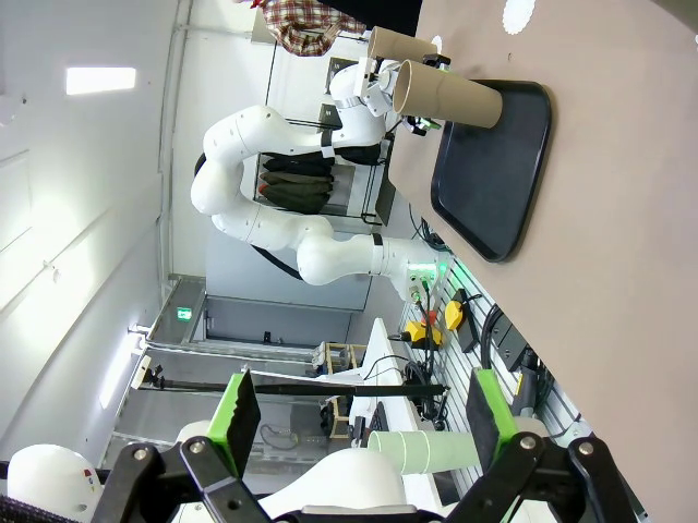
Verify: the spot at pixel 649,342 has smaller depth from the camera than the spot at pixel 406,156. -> yes
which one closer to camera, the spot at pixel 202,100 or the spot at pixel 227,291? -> Should be the spot at pixel 202,100.
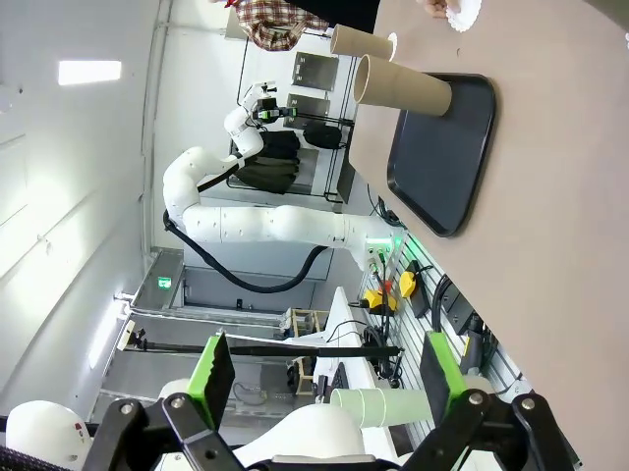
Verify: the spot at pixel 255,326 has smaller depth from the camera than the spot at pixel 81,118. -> no
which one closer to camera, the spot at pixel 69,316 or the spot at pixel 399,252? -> Should be the spot at pixel 399,252.
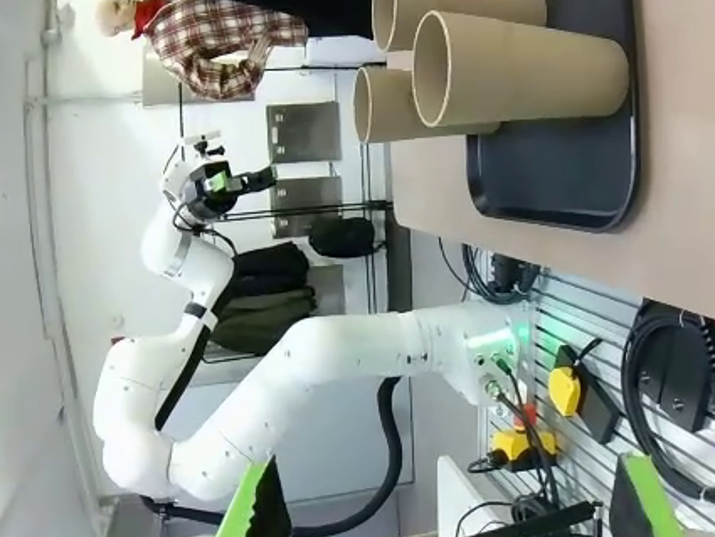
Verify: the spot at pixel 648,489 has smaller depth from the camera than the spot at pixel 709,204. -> yes
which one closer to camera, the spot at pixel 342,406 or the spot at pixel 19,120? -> Should be the spot at pixel 19,120.
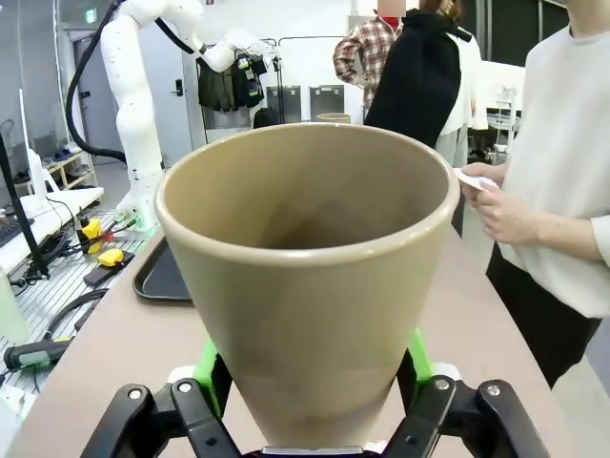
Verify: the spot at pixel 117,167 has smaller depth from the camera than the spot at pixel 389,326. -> no
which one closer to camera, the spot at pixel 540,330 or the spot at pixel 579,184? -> Should be the spot at pixel 579,184.
